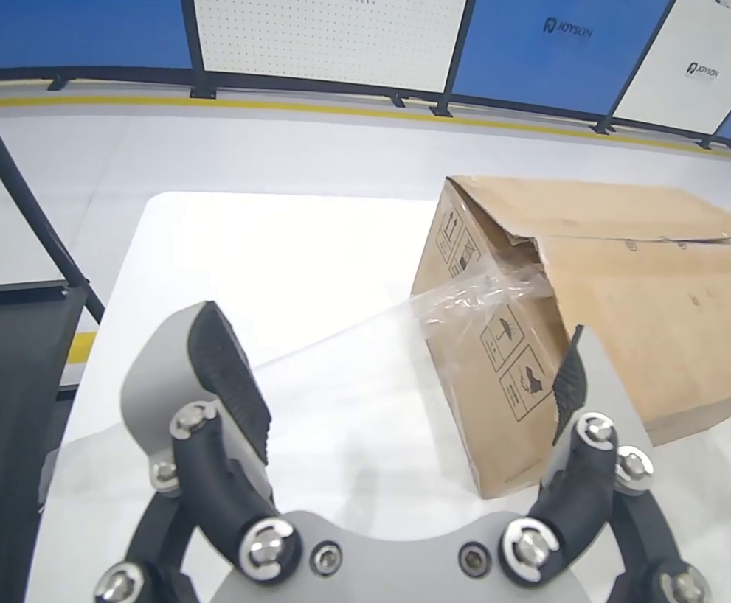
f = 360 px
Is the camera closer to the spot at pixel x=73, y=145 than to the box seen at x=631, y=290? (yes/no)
No.
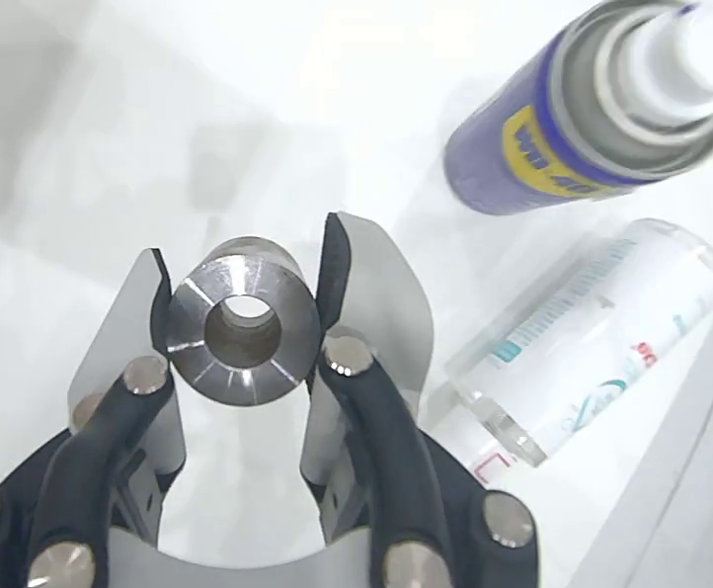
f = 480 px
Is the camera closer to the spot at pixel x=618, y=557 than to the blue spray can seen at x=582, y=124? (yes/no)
No.
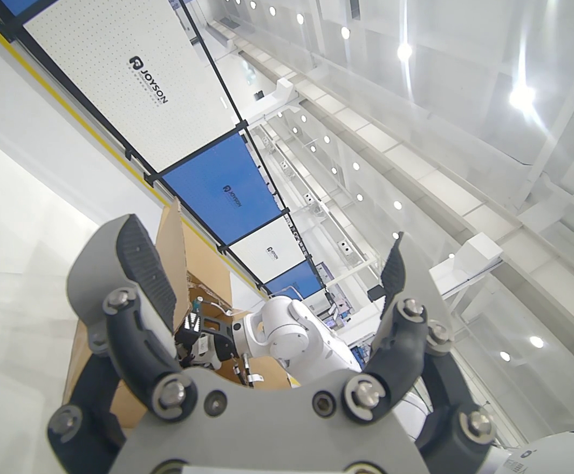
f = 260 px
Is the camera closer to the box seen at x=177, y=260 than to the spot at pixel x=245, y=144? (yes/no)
Yes.
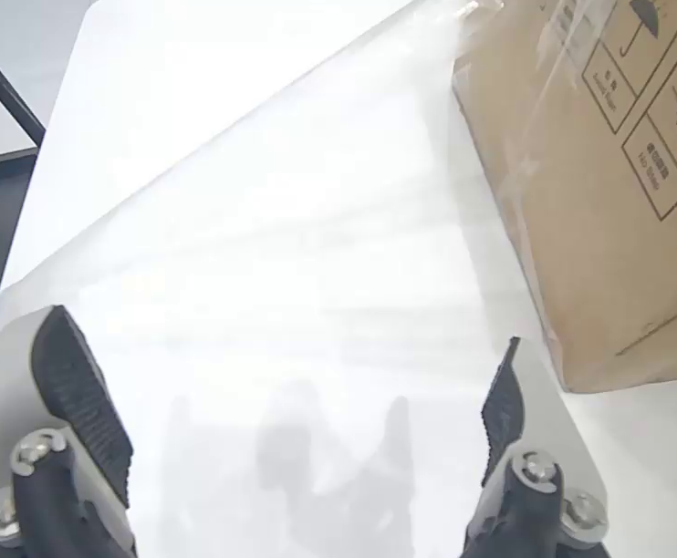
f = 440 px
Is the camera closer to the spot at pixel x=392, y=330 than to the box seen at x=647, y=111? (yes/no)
No.
